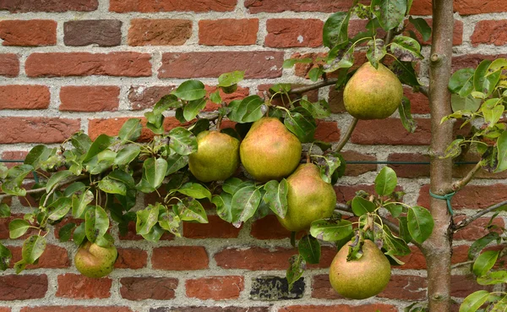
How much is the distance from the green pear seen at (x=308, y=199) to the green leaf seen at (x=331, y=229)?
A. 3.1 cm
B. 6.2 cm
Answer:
B. 6.2 cm
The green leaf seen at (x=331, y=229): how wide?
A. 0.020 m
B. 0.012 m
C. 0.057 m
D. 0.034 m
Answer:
D. 0.034 m
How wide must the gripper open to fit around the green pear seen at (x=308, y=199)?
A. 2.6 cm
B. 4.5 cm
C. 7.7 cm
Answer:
C. 7.7 cm
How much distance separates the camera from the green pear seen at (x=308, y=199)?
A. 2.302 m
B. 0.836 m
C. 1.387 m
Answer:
C. 1.387 m
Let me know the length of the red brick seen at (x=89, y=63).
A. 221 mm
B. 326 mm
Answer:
A. 221 mm
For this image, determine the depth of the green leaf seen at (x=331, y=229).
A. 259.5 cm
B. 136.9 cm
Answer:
B. 136.9 cm
